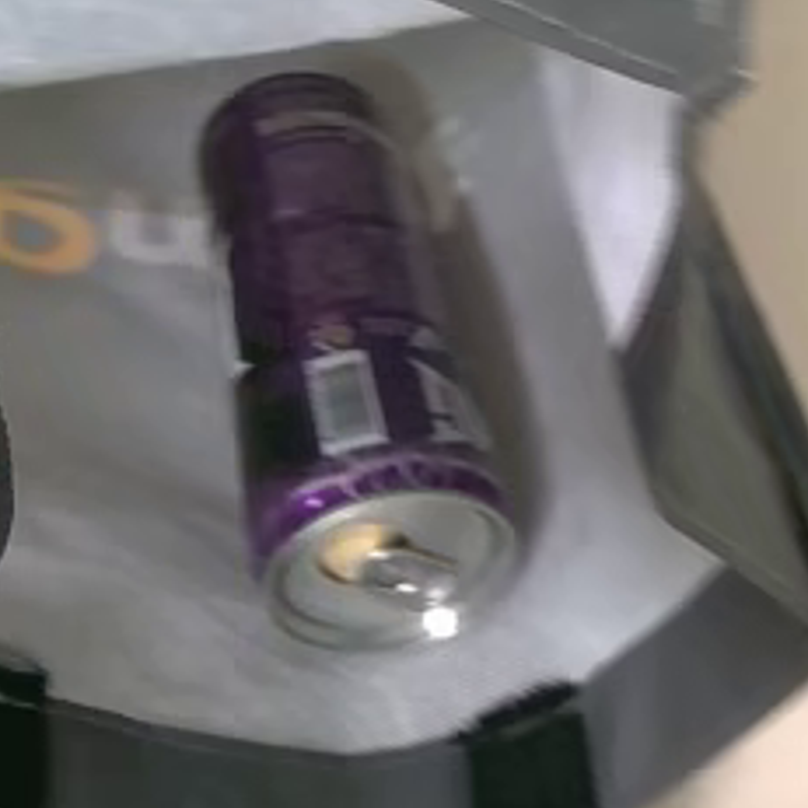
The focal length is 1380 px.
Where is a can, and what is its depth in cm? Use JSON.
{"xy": [379, 526], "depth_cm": 28.3}
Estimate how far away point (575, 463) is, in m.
0.315
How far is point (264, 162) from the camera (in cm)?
35.5
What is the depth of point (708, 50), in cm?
16.7
